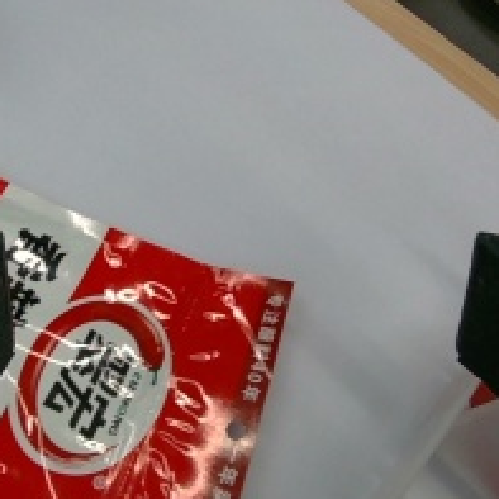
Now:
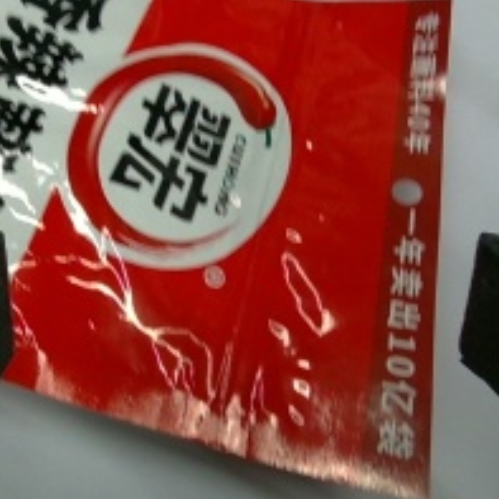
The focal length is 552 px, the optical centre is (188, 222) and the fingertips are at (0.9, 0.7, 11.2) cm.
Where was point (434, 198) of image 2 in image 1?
[252, 437]
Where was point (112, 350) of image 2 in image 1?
out of view
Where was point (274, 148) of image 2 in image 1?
[157, 385]
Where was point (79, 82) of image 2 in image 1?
[35, 322]
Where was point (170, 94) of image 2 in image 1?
[95, 337]
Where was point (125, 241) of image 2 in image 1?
[45, 452]
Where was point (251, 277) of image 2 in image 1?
[123, 485]
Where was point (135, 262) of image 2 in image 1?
[50, 467]
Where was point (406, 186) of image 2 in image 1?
[236, 425]
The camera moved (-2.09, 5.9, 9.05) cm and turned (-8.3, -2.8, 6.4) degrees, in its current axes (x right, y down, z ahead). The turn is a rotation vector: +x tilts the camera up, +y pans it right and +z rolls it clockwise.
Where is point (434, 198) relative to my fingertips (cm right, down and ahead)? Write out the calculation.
Same point in image 1: (252, 437)
Lens distortion: small
Corrected for the turn = (252, 437) rotated by (8.3, 2.8, -6.4) degrees = (295, 341)
Parallax in y = 341 - 198 = 143 px
Pixels from centre = 341 - 222 = 119 px
Depth = (focal length * move down - pixels from centre * move ahead) / parallax = (552 * 5.9 - 119 * 9.05) / 143 = (3256.8 - 1076.95) / 143 = 2179.85 / 143 = 15.2 cm
Right of the camera = (x - centre x) * depth / focal length = (434 - 188) * 15.2 / 552 = 6.8 cm
Down from the camera = (y - centre y) * depth / focal length = (198 - 222) * 15.2 / 552 = -0.7 cm
Offset = (right, down, depth) - fingertips = (6.8, -0.7, 15.2) - (0.9, 0.7, 11.2) = (5.9, -1.4, 4.0) cm
Between the fingers? no
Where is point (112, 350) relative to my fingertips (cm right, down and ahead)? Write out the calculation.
Same point in image 1: out of view, so can't triangulate
Estimated depth ≈ 13.0 cm
Right of the camera = (x - centre x) * depth / focal length = (112 - 188) * 13.0 / 552 = -1.8 cm
Down from the camera = (y - centre y) * depth / focal length = (350 - 222) * 13.0 / 552 = 3.0 cm
Offset = (right, down, depth) - fingertips = (-1.8, 3.0, 13.0) - (0.9, 0.7, 11.2) = (-2.7, 2.3, 1.8) cm
Between the fingers? no
